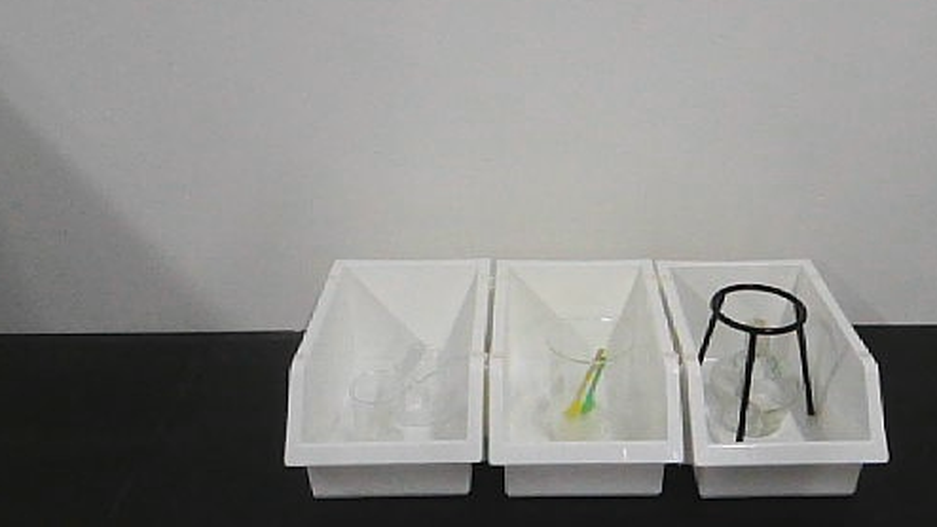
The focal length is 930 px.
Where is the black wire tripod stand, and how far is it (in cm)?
(716, 304), 92.1 cm
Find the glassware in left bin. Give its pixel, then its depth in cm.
(403, 402), 87.6 cm
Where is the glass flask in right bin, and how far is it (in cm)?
(769, 408), 86.3 cm
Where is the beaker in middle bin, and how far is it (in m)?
(585, 357), 0.938 m
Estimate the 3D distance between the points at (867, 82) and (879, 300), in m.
0.245
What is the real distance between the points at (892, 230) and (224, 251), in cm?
70.0
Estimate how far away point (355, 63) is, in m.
0.892
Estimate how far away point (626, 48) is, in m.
0.894
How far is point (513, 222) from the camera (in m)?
0.967
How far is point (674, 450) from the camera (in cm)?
73.8
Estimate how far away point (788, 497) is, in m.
0.774
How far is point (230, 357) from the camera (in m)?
0.972
